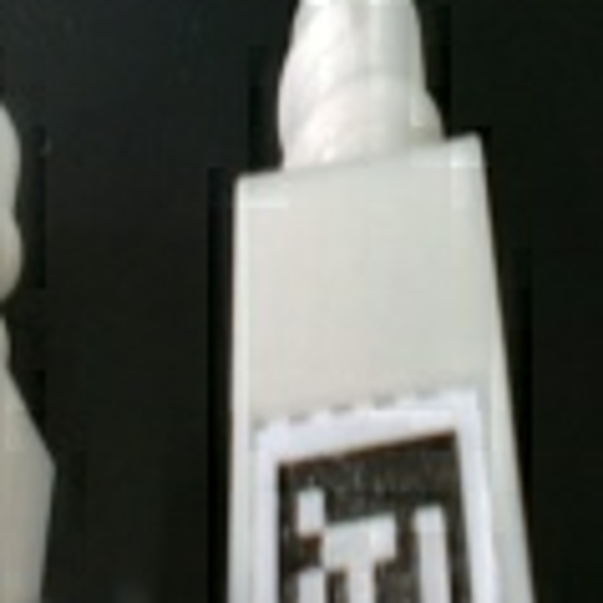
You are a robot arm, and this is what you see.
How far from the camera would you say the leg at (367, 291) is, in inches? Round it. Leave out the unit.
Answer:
4
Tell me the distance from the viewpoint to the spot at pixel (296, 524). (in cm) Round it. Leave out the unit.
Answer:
8
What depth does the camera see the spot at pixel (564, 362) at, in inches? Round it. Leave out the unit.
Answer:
5
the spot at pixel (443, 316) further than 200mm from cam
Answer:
No.
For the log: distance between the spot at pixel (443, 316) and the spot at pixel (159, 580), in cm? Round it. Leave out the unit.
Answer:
5
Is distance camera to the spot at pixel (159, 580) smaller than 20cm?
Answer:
Yes.
